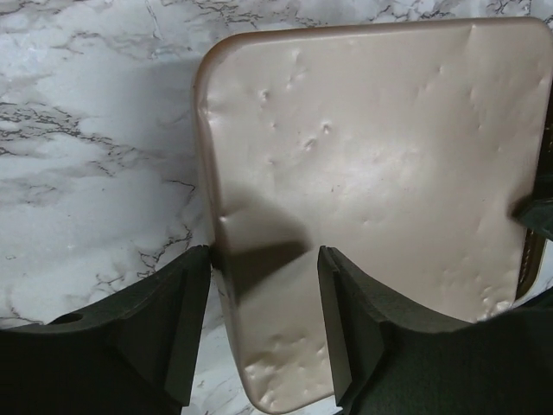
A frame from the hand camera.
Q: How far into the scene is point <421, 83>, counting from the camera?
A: 15.1 cm.
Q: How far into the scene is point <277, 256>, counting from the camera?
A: 15.0 cm.
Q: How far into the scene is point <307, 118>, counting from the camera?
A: 13.7 cm.
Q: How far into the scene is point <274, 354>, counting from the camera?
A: 16.6 cm.
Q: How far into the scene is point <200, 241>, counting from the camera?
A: 20.1 cm.
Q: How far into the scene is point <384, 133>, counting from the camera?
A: 15.2 cm.
